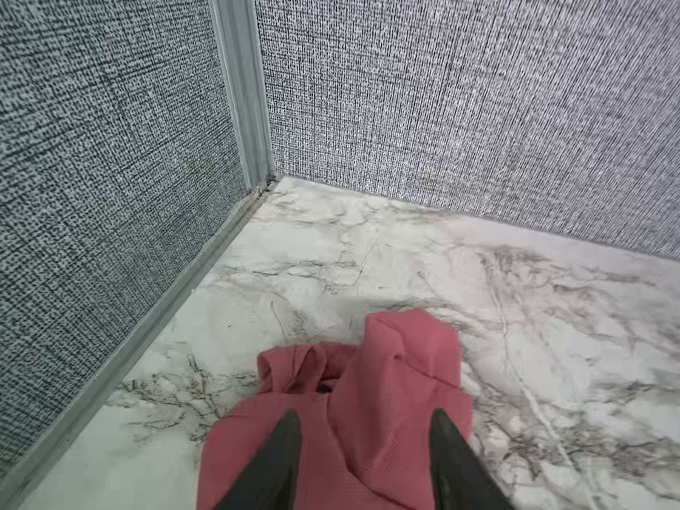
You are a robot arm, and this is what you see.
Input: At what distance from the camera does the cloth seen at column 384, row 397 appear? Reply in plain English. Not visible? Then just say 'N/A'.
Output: About 18.1 centimeters.
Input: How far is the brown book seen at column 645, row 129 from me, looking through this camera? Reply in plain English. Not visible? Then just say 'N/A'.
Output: N/A
